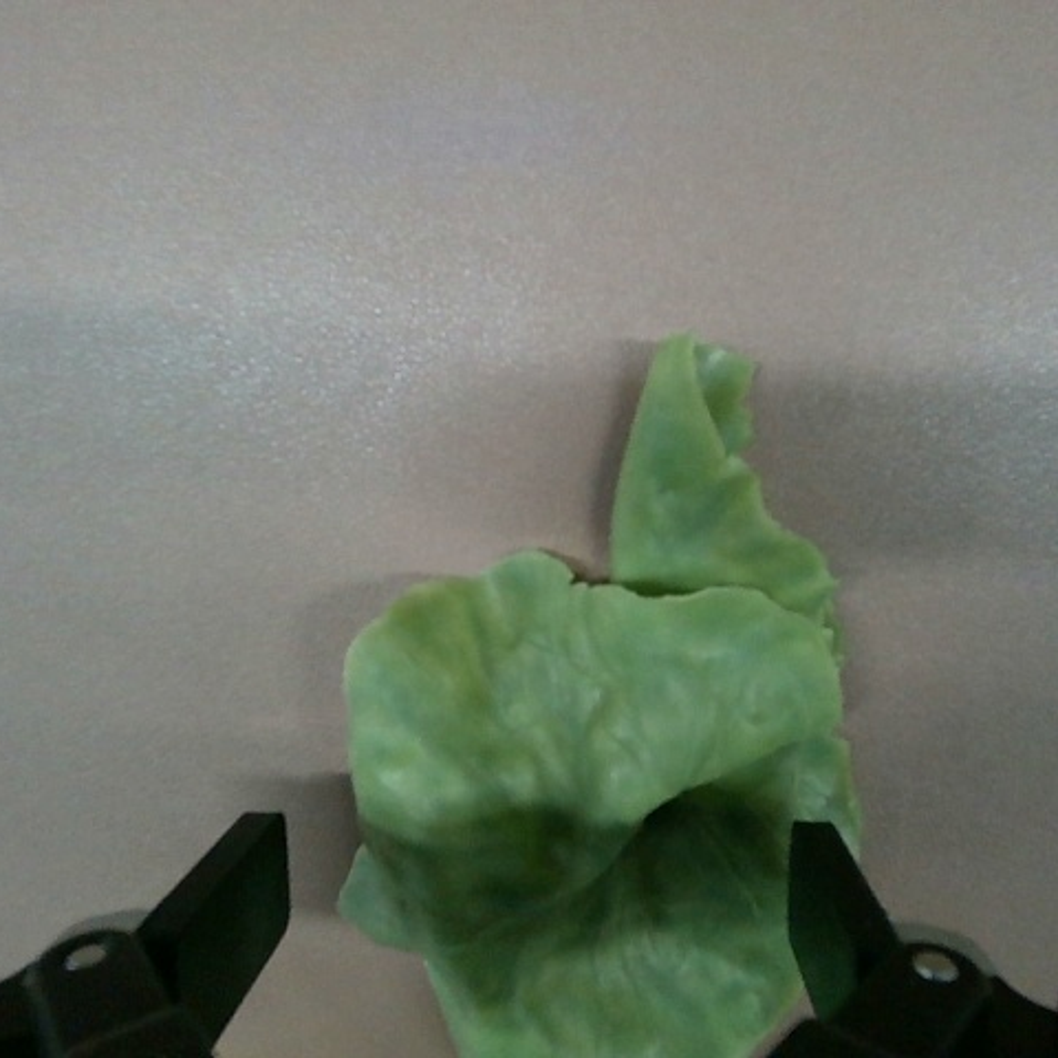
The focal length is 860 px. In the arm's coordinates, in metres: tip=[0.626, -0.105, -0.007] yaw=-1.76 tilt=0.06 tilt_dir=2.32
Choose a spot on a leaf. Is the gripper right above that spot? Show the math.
Leaf: at (598, 772)
Where the gripper would land: (539, 861)
Error right in the picture ≈ 0.012 m
Error up in the picture ≈ 0.027 m
Picture right, in the arm's axes = (cos(yaw), sin(yaw)) = (cos(-1.76), sin(-1.76)) = (-0.188, -0.982)
Picture up, in the arm's axes = (-sin(yaw), cos(yaw)) = (0.982, -0.188)
Move = error right × picture right + error up × picture up = 0.012 × (-0.188, -0.982) + 0.027 × (0.982, -0.188) = (0.024, -0.017) m
Goal = tip + move = (0.626, -0.105) + (0.024, -0.017) = (0.650, -0.122) m
Length of the move = √(0.024² + (-0.017)²) = 0.029 m
Lined up (within 0.02 m)? 0.029 ≥ 0.02, so no
